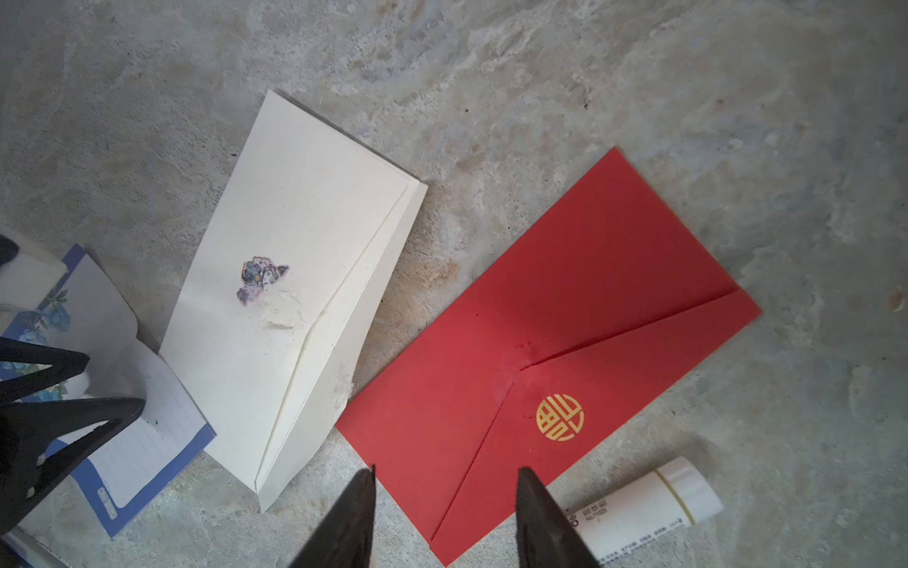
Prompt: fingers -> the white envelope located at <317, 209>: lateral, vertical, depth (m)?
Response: left by 0.074; up by 0.047; forward by 0.146

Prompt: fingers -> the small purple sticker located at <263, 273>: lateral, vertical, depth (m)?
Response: left by 0.113; up by 0.011; forward by 0.137

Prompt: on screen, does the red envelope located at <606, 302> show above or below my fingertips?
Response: above

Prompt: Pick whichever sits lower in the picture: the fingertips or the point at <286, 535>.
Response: the point at <286, 535>

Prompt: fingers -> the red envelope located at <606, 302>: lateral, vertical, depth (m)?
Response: right by 0.095; up by 0.010; forward by 0.094

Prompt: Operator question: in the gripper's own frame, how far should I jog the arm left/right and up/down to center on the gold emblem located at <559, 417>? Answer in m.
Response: right by 0.071; down by 0.046

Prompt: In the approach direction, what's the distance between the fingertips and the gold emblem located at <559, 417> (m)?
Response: 0.072

